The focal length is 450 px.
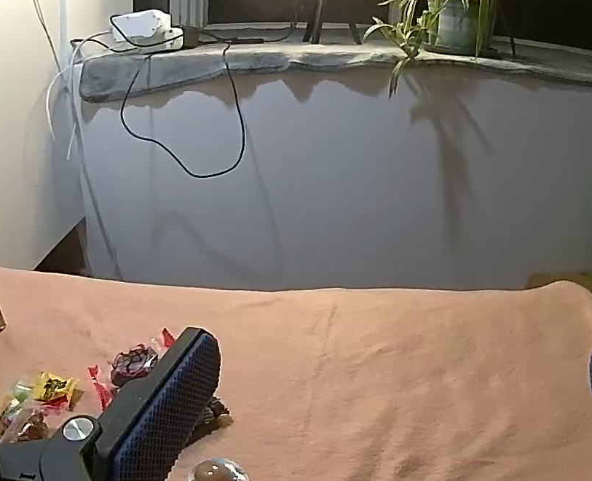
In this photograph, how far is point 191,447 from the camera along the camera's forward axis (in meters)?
0.28

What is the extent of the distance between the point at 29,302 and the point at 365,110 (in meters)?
0.59

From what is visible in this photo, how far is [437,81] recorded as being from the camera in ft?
2.28

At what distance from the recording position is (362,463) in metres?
0.27

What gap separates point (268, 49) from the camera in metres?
0.72

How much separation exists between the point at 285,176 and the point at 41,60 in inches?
20.62

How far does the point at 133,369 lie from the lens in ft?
1.04

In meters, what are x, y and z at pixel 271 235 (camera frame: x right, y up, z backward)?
(-0.048, 0.009, -0.873)

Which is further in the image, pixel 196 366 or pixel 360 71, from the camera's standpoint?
pixel 360 71

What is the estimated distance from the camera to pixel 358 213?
0.83m

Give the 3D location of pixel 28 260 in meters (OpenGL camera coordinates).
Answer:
(-0.498, -0.045, -0.716)

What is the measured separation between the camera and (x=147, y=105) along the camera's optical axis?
77.8 centimetres

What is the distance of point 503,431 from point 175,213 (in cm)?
74.1

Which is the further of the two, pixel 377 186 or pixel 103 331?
pixel 377 186

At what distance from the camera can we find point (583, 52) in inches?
50.63

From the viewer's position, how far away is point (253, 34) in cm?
141.4

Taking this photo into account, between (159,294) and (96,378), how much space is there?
0.410 feet

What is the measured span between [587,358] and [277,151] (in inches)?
24.06

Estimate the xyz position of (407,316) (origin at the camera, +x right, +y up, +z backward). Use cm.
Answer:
(9.9, -7.0, -39.4)

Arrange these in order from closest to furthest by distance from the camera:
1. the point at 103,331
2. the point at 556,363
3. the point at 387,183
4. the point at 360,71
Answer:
the point at 556,363 → the point at 103,331 → the point at 360,71 → the point at 387,183

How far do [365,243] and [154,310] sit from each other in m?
0.52

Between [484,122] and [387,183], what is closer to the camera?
[484,122]

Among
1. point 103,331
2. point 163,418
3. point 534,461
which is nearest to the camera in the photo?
point 163,418
